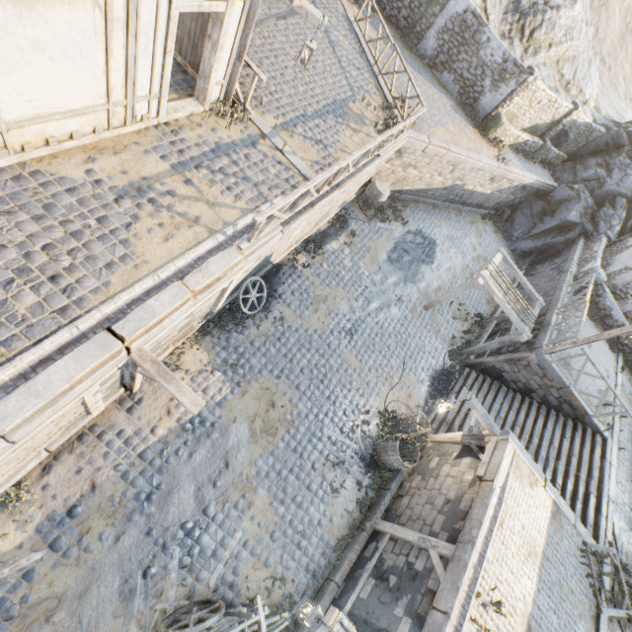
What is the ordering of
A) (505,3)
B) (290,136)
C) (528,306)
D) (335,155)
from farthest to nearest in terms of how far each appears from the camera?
(505,3), (528,306), (335,155), (290,136)

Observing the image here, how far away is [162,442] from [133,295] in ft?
13.5

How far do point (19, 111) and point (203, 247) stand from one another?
10.7 ft

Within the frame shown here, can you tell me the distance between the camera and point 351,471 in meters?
9.74

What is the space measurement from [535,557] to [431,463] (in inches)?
123

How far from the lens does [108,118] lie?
609cm

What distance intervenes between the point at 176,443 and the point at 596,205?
27.2m

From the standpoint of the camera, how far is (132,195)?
615 centimetres

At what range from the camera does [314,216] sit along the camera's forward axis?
1045 cm

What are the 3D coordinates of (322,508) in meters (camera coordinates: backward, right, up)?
(-8.91, 0.18, -5.41)

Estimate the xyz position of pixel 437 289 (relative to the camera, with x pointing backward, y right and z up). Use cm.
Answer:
(-1588, 613, 131)

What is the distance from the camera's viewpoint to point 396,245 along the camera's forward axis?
1558 centimetres

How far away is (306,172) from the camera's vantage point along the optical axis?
29.4 feet

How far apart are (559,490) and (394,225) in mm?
12495

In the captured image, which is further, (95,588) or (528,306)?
(528,306)

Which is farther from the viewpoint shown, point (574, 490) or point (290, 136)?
point (574, 490)

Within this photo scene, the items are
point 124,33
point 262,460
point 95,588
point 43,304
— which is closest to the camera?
point 43,304

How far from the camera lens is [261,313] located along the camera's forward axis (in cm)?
1034

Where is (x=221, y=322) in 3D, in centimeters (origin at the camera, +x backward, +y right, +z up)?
(-955, -285, -19)

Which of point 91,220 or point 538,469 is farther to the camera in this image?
point 538,469

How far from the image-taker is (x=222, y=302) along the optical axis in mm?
8672

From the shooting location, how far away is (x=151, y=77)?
20.0 feet

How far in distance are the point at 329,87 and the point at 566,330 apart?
12.7 meters
